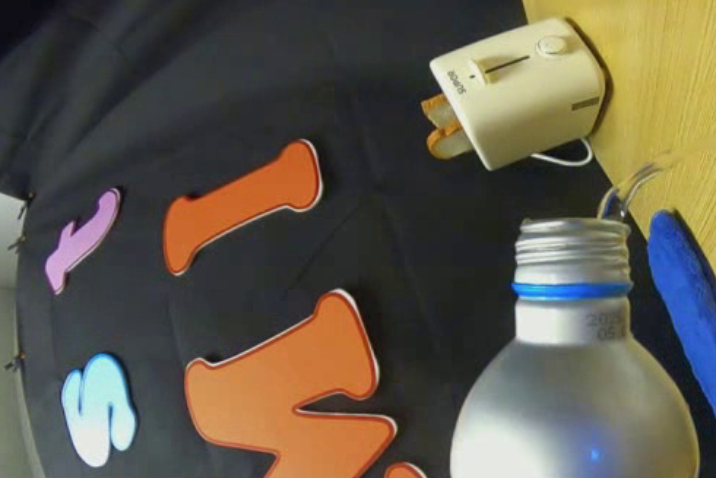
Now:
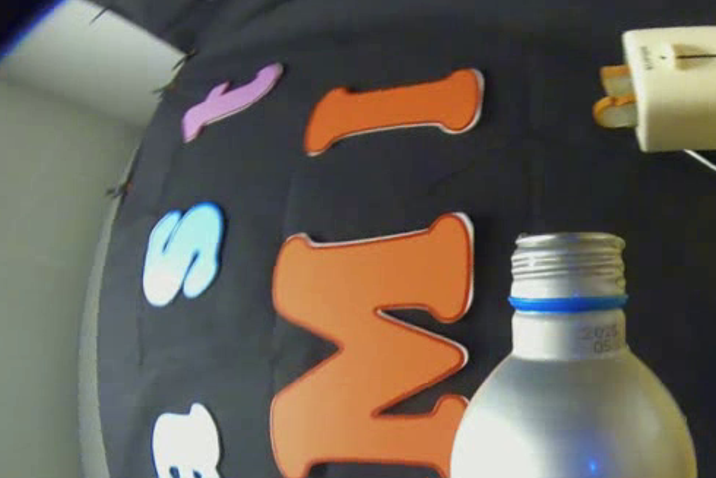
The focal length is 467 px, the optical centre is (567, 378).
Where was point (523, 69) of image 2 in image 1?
[349, 126]
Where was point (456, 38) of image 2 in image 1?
[273, 115]
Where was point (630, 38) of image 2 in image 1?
[436, 66]
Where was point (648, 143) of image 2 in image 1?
[490, 162]
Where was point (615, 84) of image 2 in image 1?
[438, 114]
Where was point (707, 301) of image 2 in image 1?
hidden
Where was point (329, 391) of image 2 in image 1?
out of view
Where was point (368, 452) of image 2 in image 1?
out of view
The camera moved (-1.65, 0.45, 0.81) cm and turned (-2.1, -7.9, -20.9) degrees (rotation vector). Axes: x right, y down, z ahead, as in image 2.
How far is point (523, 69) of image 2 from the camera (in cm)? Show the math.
Same point in image 1: (349, 126)
Lens distortion: too large to triangulate
Depth ~ 59.8 cm
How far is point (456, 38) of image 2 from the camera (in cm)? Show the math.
Same point in image 1: (273, 115)
Lens distortion: too large to triangulate
Depth ~ 61.2 cm
